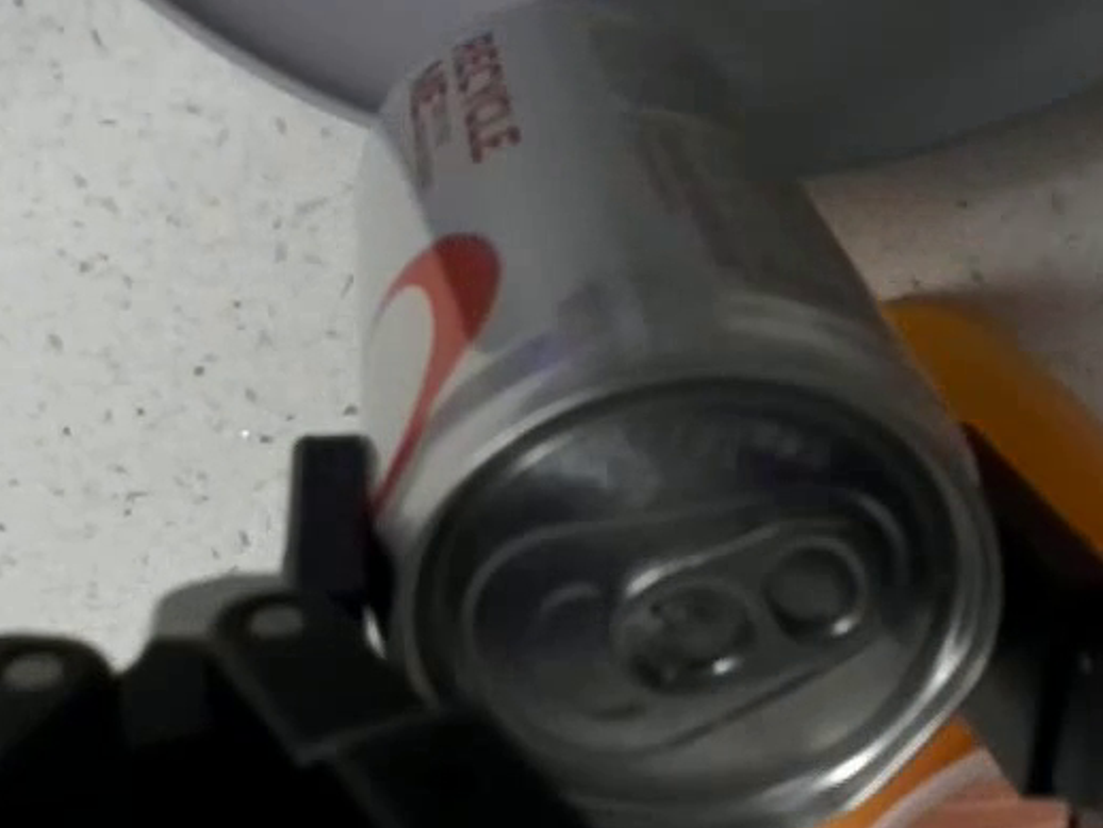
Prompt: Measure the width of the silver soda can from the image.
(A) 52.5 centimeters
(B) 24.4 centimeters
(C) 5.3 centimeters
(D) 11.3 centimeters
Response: (C) 5.3 centimeters

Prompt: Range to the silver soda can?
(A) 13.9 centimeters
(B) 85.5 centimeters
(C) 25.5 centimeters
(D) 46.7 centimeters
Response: (A) 13.9 centimeters

